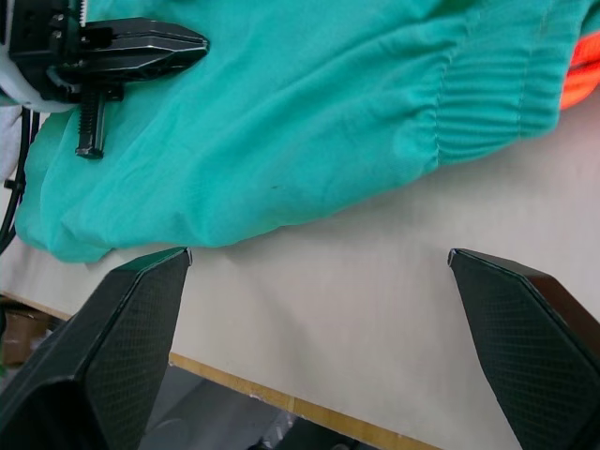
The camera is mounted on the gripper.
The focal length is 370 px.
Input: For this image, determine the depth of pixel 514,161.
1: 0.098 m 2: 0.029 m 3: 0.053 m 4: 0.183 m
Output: 1: 0.098 m
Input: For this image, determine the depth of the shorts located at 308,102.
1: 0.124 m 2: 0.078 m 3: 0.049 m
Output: 1: 0.124 m
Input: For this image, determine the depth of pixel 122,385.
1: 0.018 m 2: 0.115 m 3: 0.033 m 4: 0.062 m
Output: 4: 0.062 m
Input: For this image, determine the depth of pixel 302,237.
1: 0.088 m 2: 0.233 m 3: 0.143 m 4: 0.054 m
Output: 3: 0.143 m
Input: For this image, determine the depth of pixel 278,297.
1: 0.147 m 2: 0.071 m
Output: 1: 0.147 m
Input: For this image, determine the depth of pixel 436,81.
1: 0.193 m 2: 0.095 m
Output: 2: 0.095 m
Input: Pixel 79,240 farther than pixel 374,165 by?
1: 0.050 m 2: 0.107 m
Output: 2: 0.107 m
